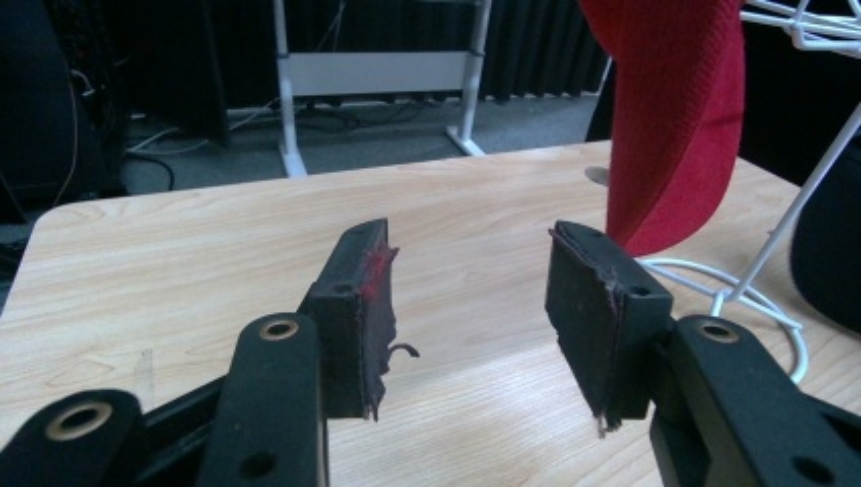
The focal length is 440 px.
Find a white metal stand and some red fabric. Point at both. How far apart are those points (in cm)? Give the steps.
White metal stand: at (315, 74), depth ≈ 154.1 cm
Red fabric: at (671, 39), depth ≈ 10.3 cm
Difference in the image plane ≈ 71.0 cm
Depth difference = 154.1 - 10.3 = 143.8 cm
Straight-line distance = √(difference in the image plane² + depth difference²) = √(71.0² + 143.8²) = 160.4 cm
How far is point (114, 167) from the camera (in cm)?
138.7
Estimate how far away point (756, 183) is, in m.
0.549
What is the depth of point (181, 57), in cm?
136.2
